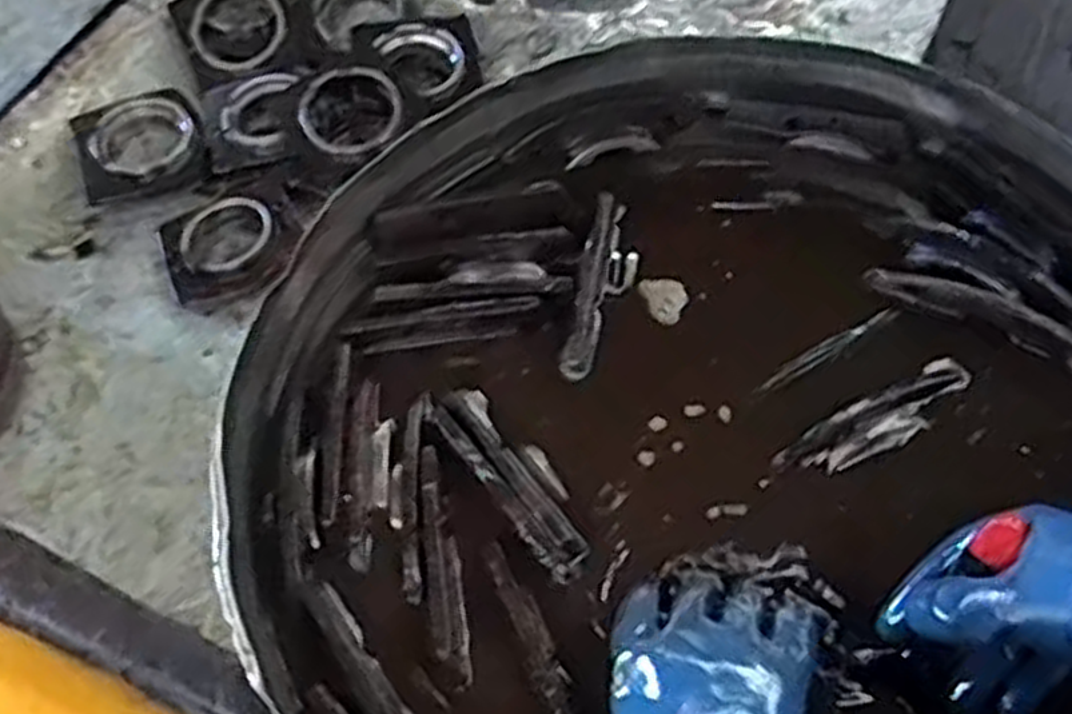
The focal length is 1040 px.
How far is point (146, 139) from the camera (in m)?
1.242
